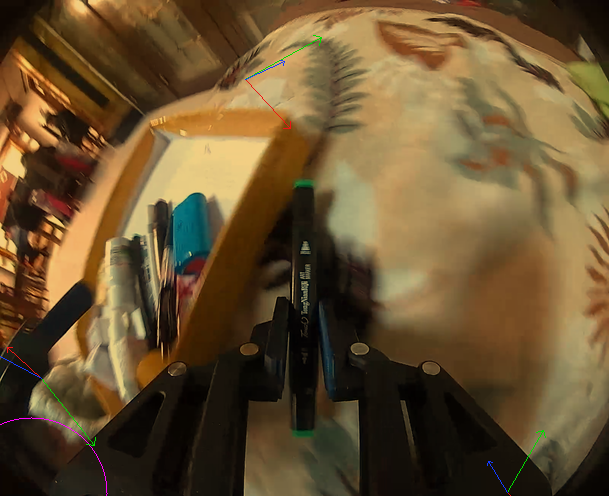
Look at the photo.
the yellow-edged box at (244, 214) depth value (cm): 13.9
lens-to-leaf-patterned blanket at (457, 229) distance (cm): 12.2
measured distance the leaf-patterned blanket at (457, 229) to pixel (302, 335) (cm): 11.0
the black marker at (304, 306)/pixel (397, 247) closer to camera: black marker at (304, 306)
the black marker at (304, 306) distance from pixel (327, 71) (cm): 23.8
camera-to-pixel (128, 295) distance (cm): 18.8
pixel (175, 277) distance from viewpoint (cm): 16.5
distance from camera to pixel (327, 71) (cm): 19.9
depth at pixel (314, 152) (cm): 17.8
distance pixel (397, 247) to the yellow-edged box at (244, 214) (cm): 9.5
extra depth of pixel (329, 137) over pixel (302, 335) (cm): 7.0
